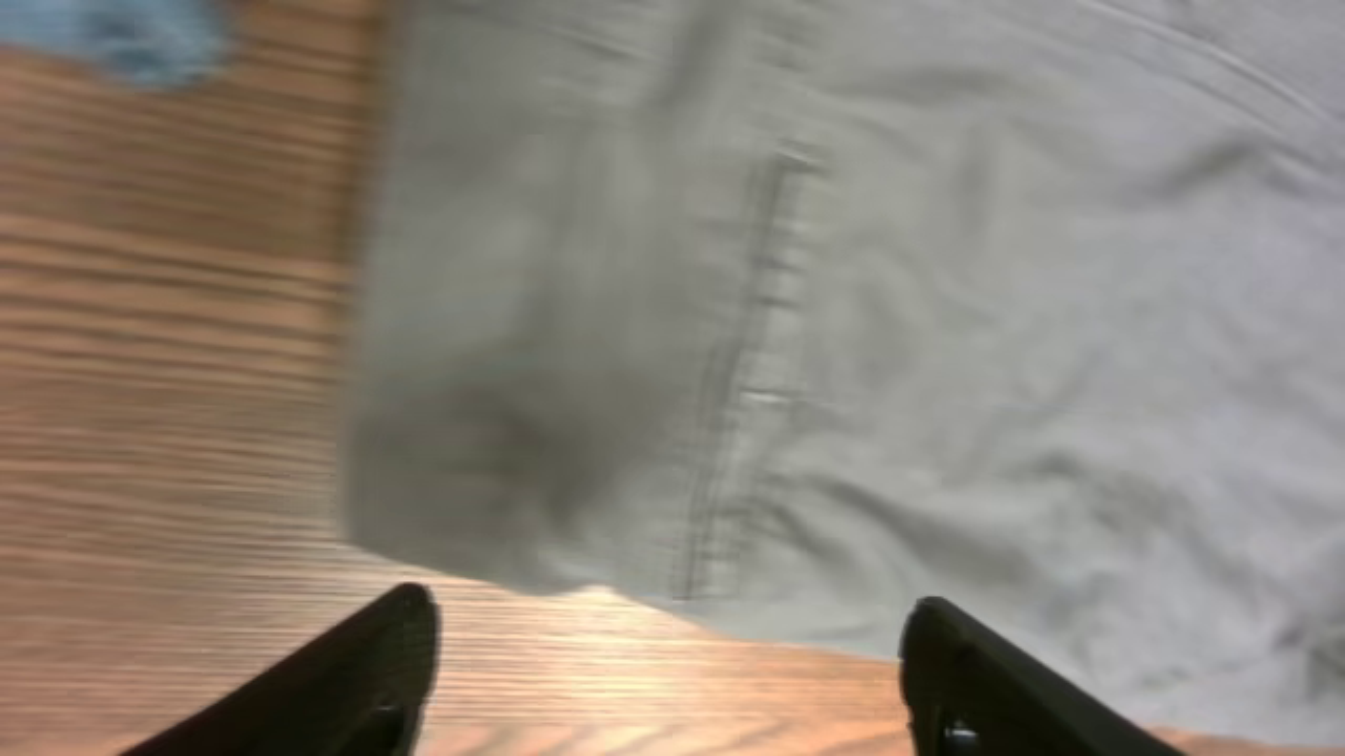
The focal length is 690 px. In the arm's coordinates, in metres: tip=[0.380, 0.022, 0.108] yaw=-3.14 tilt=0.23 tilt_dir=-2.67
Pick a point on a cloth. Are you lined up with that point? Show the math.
Cloth: at (852, 322)
Spot straight below the gripper: (590, 358)
Gap right in the image ~ 0.084 m
Gap up in the image ~ 0.007 m
Image right, in the arm's axes = (cos(yaw), sin(yaw)) = (cos(-3.14), sin(-3.14)) = (-1.000, -0.002)
Image up, in the arm's axes = (-sin(yaw), cos(yaw)) = (0.002, -1.000)
Move = gap right * image right + gap up * image up = 0.084 * (-1.000, -0.002) + 0.007 * (0.002, -1.000) = (-0.084, -0.007) m
Goal = tip + move = (0.380, 0.022) + (-0.084, -0.007) = (0.296, 0.015) m
Distance to move = sqrt((-0.084)**2 + (-0.007)**2) = 0.084 m
Lined up (within 0.02 m)? 0.084 >= 0.02, so no
